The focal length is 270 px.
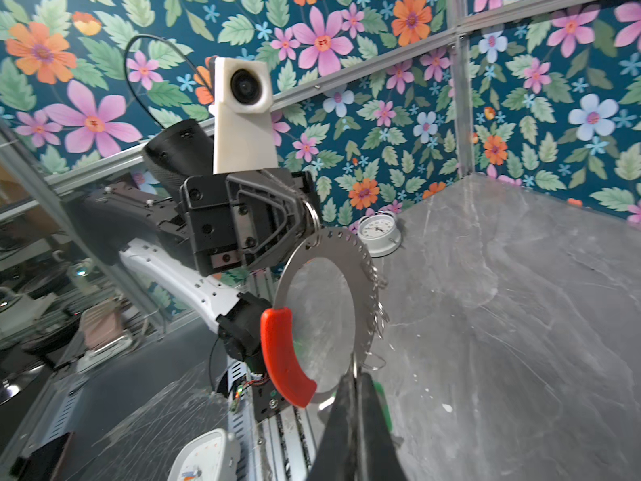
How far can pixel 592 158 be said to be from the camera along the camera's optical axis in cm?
52.1

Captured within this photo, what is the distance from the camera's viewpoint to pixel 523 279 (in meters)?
0.48

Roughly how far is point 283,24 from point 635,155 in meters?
0.77

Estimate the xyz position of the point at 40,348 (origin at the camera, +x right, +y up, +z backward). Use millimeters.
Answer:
(-1085, -393, -1241)

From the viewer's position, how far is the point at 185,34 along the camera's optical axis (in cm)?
57.7

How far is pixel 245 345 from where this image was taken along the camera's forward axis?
0.46m

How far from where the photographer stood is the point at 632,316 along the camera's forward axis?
0.36 meters

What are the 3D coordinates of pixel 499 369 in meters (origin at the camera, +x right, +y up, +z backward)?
(0.269, -0.181, -0.383)

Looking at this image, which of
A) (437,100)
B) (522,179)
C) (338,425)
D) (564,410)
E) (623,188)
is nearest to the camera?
(338,425)

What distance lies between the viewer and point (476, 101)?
75.1cm

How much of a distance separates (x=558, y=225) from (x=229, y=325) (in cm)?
69.2

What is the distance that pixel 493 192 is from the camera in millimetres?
719

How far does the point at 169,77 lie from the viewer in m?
0.60

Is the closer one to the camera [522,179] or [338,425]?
[338,425]

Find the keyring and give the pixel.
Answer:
[338, 241]

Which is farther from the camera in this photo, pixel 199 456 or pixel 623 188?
pixel 623 188

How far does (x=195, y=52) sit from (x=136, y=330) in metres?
0.66

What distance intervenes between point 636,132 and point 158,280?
0.89 metres
